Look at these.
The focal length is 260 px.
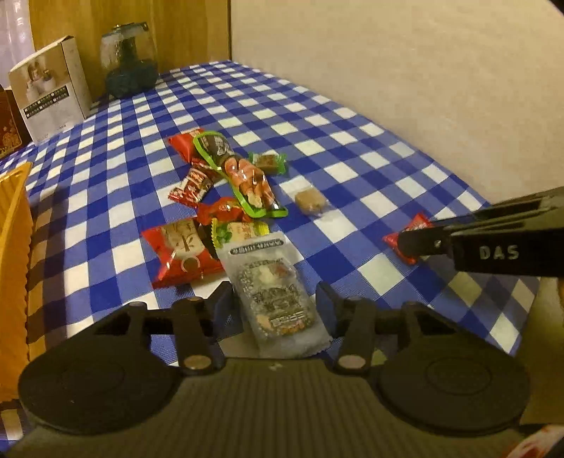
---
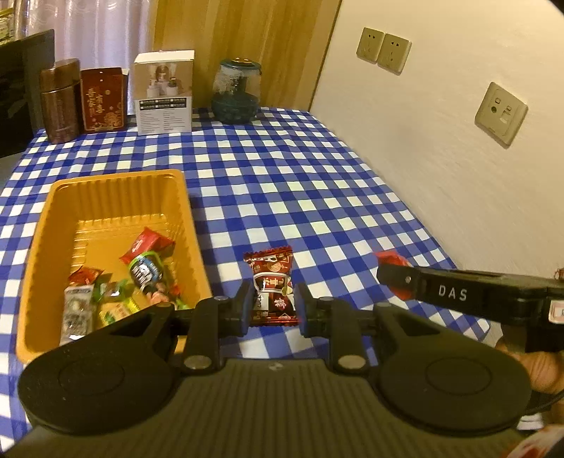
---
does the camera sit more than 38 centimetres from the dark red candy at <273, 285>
No.
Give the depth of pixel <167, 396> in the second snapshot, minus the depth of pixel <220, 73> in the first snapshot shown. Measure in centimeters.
-47.6 centimetres.
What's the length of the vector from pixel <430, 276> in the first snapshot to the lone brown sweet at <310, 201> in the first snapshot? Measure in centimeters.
11.7 centimetres.
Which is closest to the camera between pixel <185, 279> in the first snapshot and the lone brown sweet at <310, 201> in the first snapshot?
Pixel <185, 279> in the first snapshot.
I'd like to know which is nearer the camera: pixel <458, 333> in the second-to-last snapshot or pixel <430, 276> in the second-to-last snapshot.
Pixel <458, 333> in the second-to-last snapshot.
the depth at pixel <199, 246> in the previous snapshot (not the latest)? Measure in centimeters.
16.8 centimetres.
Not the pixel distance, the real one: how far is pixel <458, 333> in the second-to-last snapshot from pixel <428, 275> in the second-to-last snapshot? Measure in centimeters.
13.2 centimetres.
